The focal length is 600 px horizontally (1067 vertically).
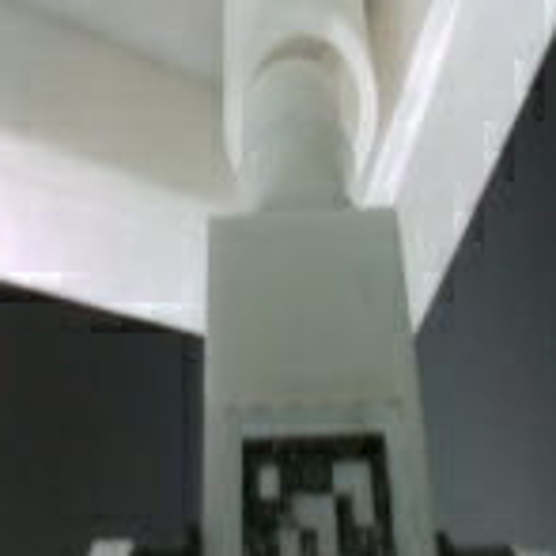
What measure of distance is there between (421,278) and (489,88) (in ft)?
0.112

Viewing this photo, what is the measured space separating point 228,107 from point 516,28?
5.9 cm

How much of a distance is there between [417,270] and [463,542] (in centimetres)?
15.1

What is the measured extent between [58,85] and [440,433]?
0.161 meters

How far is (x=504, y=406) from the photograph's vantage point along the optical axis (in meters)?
0.229

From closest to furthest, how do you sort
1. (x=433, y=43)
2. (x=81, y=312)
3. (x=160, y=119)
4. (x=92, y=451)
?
(x=433, y=43), (x=160, y=119), (x=81, y=312), (x=92, y=451)

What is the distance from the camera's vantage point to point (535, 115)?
168 millimetres

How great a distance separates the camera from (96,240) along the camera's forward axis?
14.1 cm

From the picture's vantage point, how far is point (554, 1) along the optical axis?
117 millimetres

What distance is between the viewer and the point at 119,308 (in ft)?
0.496

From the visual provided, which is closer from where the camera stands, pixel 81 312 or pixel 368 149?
pixel 368 149

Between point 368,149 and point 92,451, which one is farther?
point 92,451

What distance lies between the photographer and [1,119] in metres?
0.128

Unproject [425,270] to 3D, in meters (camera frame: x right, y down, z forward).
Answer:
(0.037, -0.001, 0.149)

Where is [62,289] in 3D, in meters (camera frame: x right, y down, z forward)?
(-0.053, 0.002, 0.147)

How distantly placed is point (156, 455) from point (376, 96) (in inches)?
5.45

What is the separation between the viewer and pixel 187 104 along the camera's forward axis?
0.148 m

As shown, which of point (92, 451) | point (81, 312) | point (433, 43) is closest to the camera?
point (433, 43)

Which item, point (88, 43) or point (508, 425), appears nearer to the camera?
point (88, 43)

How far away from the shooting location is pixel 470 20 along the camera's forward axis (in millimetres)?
119

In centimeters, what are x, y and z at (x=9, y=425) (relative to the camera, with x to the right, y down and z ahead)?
(-9.7, 3.0, 21.7)

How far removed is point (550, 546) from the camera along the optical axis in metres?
0.281

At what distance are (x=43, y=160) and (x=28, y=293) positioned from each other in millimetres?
66
